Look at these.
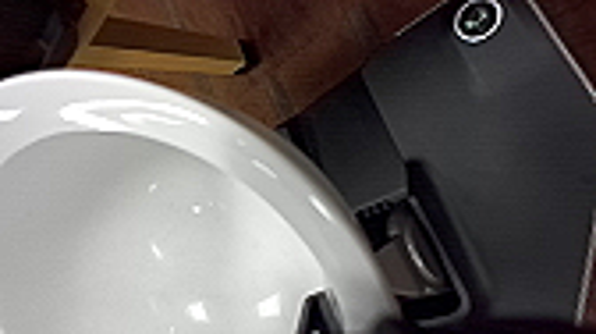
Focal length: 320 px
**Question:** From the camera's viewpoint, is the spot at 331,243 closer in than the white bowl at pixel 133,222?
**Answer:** yes

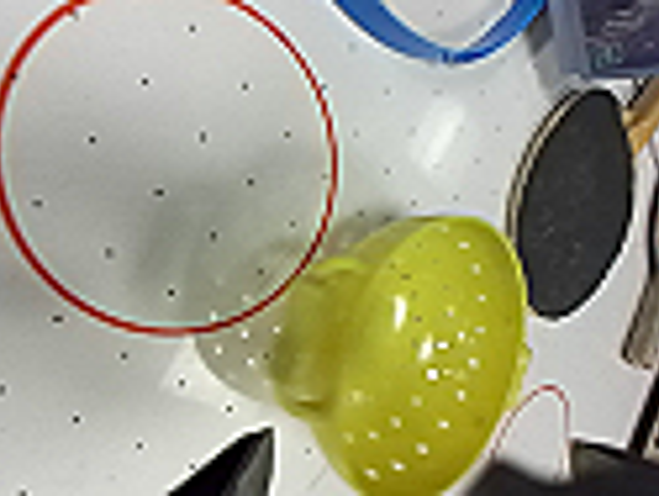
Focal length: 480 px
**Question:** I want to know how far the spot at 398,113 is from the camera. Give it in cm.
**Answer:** roughly 21.4 centimeters

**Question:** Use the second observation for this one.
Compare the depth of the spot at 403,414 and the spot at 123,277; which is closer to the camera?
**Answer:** the spot at 123,277

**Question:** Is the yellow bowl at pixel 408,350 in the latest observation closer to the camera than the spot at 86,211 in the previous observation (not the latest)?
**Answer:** no

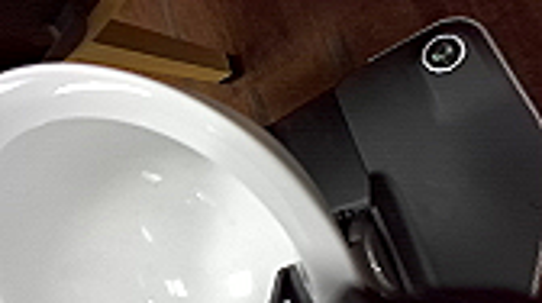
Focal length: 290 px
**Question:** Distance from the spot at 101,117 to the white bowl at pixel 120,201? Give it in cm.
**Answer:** roughly 6.0 centimeters

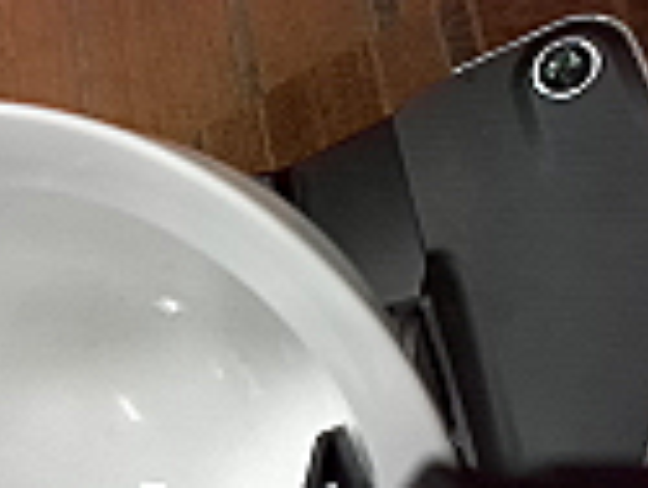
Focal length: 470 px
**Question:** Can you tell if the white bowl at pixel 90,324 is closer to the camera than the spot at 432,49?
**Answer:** yes

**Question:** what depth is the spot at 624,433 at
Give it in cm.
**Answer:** roughly 38.5 centimeters

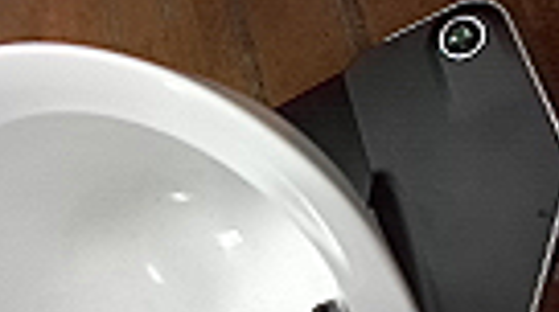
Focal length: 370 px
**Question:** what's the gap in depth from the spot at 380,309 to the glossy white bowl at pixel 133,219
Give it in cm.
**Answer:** roughly 5.1 centimeters

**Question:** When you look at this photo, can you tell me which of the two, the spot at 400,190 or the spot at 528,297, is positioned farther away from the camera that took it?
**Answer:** the spot at 400,190

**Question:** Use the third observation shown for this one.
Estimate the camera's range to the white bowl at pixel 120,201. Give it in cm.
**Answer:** roughly 16.3 centimeters

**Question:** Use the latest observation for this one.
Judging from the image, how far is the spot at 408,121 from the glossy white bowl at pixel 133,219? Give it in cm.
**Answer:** roughly 42.0 centimeters

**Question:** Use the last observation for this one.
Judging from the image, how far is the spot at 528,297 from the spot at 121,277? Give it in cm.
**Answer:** roughly 41.8 centimeters

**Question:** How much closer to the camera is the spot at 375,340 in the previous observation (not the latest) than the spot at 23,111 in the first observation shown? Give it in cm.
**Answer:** 2.9 centimeters

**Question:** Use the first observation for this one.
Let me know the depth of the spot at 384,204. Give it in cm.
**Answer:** roughly 54.3 centimeters

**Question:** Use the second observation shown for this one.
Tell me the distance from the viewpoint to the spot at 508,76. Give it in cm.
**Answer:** roughly 25.6 centimeters

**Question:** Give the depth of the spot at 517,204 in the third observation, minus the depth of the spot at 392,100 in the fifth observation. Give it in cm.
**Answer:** -13.9 centimeters

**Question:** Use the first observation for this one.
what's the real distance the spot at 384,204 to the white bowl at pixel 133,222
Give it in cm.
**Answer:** roughly 44.9 centimeters

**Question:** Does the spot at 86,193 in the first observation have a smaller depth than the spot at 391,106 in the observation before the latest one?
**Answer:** yes

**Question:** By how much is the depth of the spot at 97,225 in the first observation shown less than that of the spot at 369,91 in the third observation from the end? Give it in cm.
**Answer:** 33.3 centimeters

